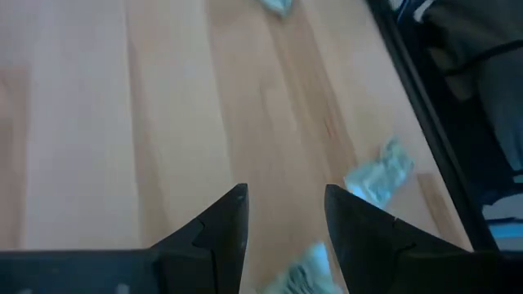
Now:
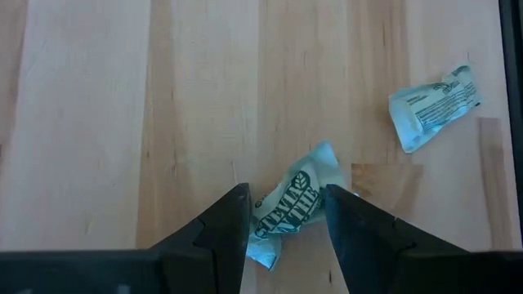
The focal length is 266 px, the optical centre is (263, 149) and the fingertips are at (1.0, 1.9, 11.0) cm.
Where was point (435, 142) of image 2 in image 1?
[390, 206]
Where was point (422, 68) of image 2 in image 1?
[363, 148]
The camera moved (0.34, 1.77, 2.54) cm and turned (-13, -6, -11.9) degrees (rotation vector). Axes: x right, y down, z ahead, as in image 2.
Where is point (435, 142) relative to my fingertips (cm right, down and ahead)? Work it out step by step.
Match in image 1: (390, 206)
Lens distortion: small
Corrected for the turn = (390, 206) rotated by (13, 6, 11.9) degrees = (412, 175)
Parallax in y = 175 - 142 = 33 px
Pixels from centre = 175 - 149 = 26 px
Depth = (focal length · move down - pixels from centre · move ahead) / parallax = (266 · 1.77 - 26 · 2.54) / 33 = (470.82 - 66.04) / 33 = 404.78 / 33 = 12.3 cm
Right of the camera = (x - centre x) · depth / focal length = (435 - 263) · 12.3 / 266 = 8.0 cm
Down from the camera = (y - centre y) · depth / focal length = (142 - 149) · 12.3 / 266 = -0.3 cm
From the fingertips = (right, down, depth) - fingertips = (8.0, -0.3, 12.3) - (1.0, 1.9, 11.0) = (7.0, -2.2, 1.3) cm
Between the fingers? no
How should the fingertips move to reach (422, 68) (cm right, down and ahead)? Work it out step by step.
Match in image 1: (363, 148)
Lens distortion: small
Corrected for the turn = (363, 148) rotated by (13, 6, 11.9) degrees = (403, 111)
Parallax in y = 111 - 68 = 43 px
Pixels from centre = 111 - 149 = -38 px
Depth = (focal length · move down - pixels from centre · move ahead) / parallax = (266 · 1.77 - (-38) · 2.54) / 43 = (470.82 - (-96.52)) / 43 = 567.34 / 43 = 13.2 cm
Right of the camera = (x - centre x) · depth / focal length = (422 - 263) · 13.2 / 266 = 7.9 cm
Down from the camera = (y - centre y) · depth / focal length = (68 - 149) · 13.2 / 266 = -4.0 cm
From the fingertips = (right, down, depth) - fingertips = (7.9, -4.0, 13.2) - (1.0, 1.9, 11.0) = (6.9, -5.9, 2.2) cm
Between the fingers? no
